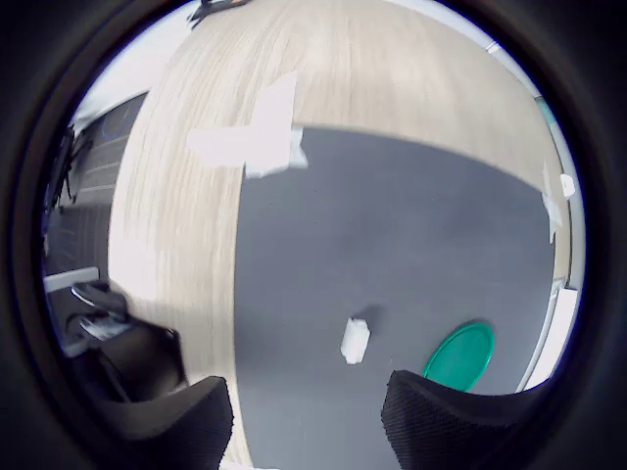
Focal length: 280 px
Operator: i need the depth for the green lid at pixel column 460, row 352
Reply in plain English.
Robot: It's roughly 19.0 centimetres from the lens.
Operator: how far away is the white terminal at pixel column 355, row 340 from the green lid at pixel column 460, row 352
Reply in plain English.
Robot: I get 11.4 centimetres.
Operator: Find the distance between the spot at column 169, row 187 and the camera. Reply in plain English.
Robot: Around 18.0 centimetres.
